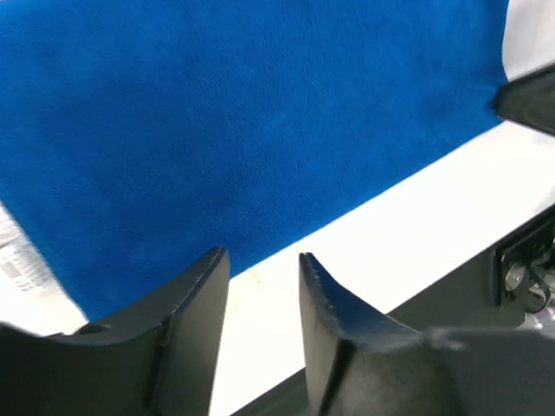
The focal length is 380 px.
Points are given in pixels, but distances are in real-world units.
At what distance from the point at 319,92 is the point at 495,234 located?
0.250m

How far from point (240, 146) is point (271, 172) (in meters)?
0.023

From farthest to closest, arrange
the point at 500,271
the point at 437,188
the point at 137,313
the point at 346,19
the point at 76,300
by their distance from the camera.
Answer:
the point at 500,271
the point at 437,188
the point at 346,19
the point at 76,300
the point at 137,313

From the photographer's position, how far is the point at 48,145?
0.148 metres

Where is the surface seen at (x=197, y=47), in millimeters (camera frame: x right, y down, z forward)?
(-34, -69, 164)

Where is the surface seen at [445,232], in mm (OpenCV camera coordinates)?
(139, 20, 316)

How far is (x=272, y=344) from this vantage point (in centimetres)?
25.7

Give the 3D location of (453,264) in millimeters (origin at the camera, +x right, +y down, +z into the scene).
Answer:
(155, 49, 334)

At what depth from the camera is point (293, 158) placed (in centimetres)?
20.6

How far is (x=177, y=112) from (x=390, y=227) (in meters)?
0.180

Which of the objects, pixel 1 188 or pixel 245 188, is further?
pixel 245 188

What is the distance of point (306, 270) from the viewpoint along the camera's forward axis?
121 mm

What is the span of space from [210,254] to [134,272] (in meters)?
0.065

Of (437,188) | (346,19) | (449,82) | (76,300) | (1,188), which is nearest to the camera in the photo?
(1,188)

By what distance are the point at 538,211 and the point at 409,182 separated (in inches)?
7.67

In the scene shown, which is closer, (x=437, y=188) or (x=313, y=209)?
(x=313, y=209)

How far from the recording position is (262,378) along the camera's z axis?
0.261 m

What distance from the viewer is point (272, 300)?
24.6 cm

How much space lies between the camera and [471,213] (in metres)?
0.326

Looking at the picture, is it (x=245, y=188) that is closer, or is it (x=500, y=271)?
(x=245, y=188)

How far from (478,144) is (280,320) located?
20.9 cm

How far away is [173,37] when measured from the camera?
15.8 cm

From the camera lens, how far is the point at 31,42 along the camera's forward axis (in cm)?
13.6
